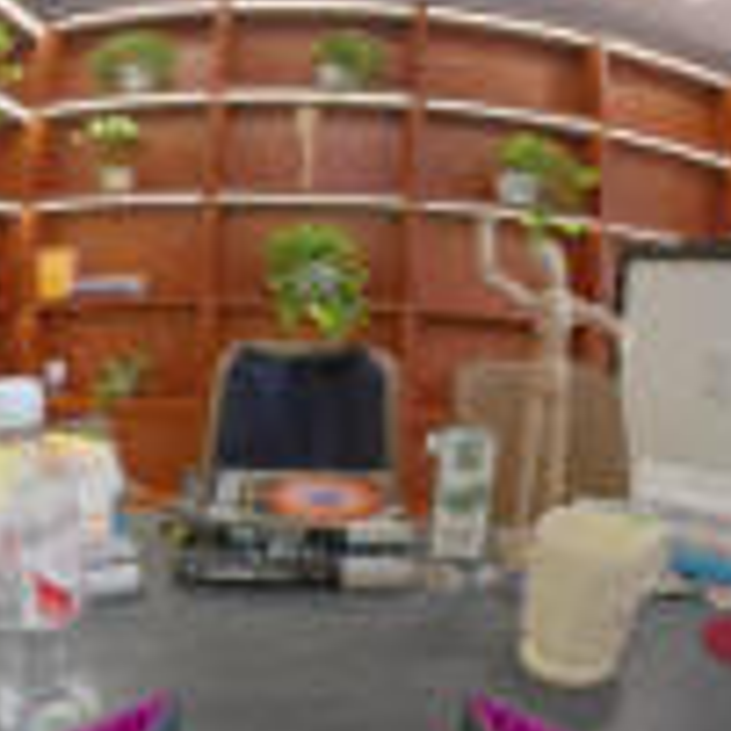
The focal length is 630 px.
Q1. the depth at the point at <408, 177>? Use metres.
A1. around 2.48 m

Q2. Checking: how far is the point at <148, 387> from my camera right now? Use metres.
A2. around 2.71 m

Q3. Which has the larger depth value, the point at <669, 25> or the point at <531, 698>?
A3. the point at <669, 25>

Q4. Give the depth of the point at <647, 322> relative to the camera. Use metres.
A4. around 1.39 m

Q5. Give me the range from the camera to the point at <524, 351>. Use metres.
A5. around 2.70 m

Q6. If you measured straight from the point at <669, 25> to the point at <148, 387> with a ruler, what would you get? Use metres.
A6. around 2.94 m

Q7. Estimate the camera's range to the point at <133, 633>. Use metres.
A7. around 0.44 m

